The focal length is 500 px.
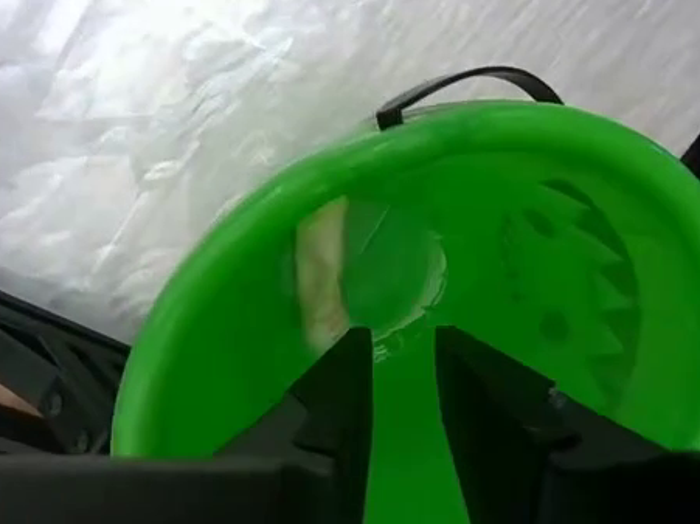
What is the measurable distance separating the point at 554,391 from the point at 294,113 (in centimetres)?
17.8

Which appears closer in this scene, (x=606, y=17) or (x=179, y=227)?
(x=179, y=227)

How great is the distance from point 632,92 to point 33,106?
28.0 centimetres

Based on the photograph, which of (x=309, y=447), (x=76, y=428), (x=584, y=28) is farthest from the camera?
(x=584, y=28)

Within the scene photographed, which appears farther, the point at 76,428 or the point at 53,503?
the point at 76,428

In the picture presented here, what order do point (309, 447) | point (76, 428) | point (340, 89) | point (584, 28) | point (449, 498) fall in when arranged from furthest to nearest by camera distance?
1. point (584, 28)
2. point (340, 89)
3. point (76, 428)
4. point (449, 498)
5. point (309, 447)

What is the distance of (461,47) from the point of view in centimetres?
23.1

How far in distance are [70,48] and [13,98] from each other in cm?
2.9

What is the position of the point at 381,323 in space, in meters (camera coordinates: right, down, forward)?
(0.014, 0.027, 0.224)

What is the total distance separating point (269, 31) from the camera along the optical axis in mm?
208

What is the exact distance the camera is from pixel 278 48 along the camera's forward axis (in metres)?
0.21

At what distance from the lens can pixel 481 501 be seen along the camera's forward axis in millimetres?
76

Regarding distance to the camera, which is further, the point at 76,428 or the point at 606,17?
the point at 606,17

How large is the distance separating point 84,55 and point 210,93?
0.157 ft

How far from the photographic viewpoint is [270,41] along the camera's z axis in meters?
0.21

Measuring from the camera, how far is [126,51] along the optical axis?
7.74 inches

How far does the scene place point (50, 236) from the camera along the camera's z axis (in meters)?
0.21

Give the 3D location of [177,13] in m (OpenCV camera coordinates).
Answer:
(-0.067, -0.098, 0.197)

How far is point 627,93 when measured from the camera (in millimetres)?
261

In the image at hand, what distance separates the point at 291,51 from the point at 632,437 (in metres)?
0.20

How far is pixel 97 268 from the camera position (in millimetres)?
220

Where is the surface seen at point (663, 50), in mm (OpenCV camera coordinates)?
(163, -110, 258)

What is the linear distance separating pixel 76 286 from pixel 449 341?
18.7 cm
